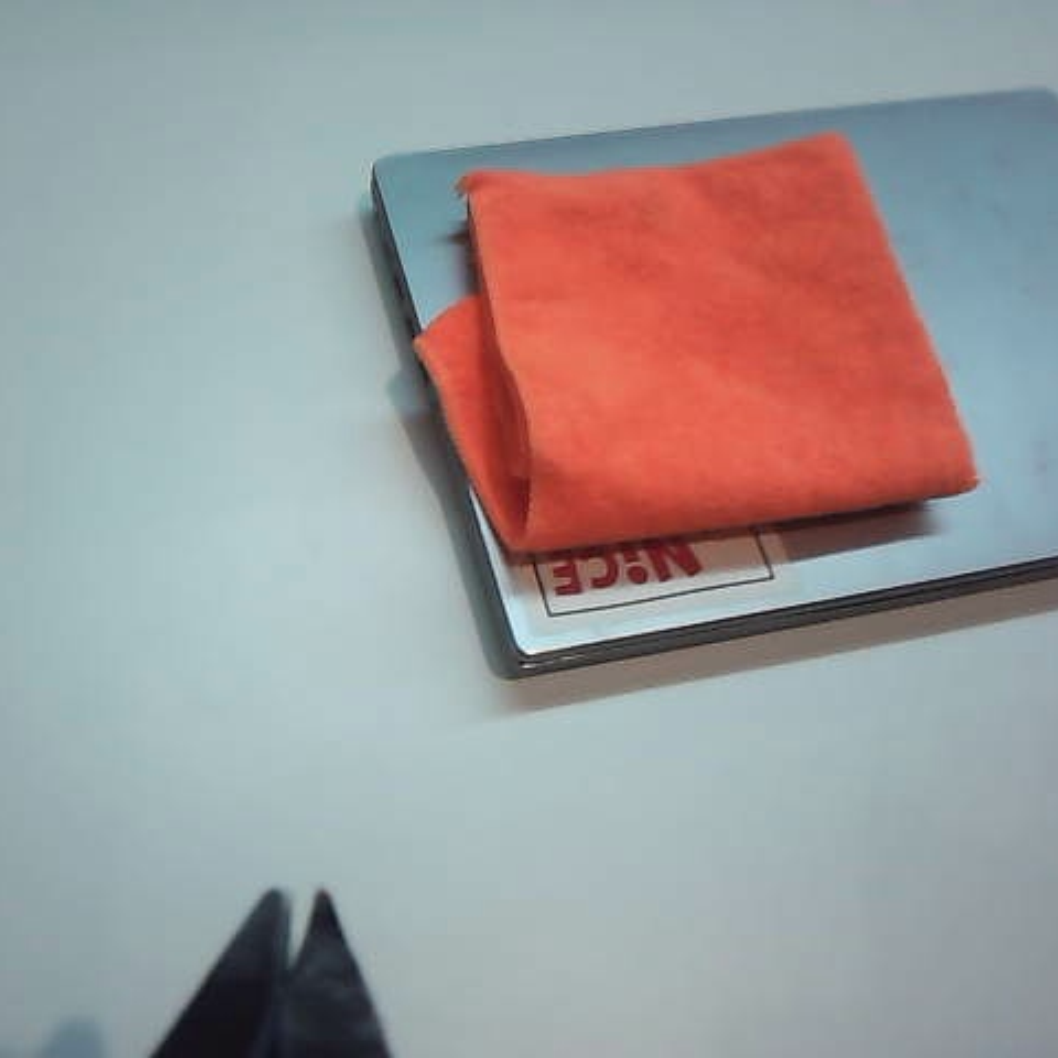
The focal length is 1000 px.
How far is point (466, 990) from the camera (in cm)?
27.6
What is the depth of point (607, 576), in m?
0.322
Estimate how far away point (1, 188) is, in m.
0.427
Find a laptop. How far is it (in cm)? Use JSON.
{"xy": [973, 175], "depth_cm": 43.3}
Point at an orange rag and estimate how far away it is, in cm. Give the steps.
Position in the image: (688, 351)
Edge pixels: (427, 370), (915, 313)
Size in pixels = √((915 − 427)² + (370 − 313)²) = 491 px
Actual size ≈ 17.5 cm
Distance from the camera = focal length × actual size ÷ size in pixels = 1000 × 17.5 ÷ 491 = 35.6 cm
